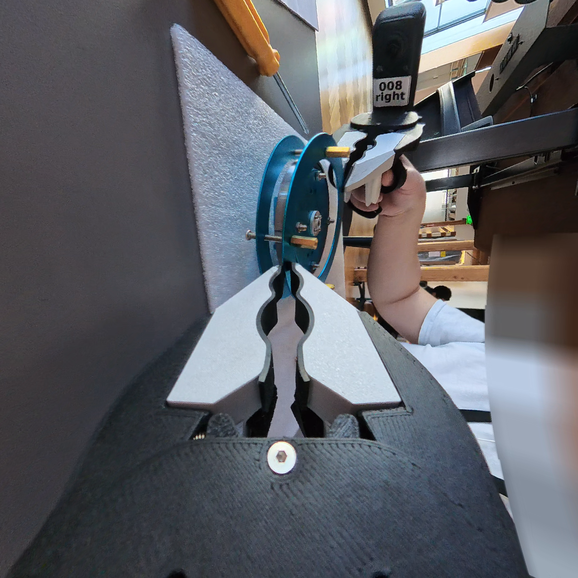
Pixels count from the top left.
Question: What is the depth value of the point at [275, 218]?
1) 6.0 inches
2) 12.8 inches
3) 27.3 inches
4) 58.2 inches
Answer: 1)

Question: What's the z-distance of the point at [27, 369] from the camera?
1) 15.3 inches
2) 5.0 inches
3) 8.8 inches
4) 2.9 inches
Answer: 4)

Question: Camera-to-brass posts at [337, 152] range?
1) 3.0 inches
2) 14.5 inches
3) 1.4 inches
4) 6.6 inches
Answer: 4)

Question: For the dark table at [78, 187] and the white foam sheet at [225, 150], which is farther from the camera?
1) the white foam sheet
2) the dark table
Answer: 1)

